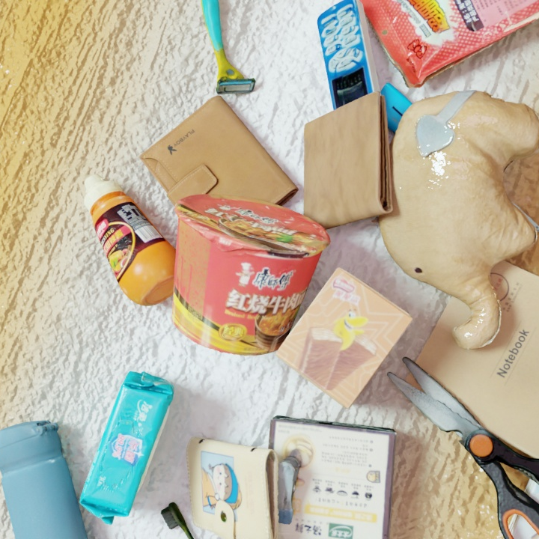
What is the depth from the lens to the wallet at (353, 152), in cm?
64.5
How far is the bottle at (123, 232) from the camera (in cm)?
68.2
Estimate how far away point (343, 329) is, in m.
0.576
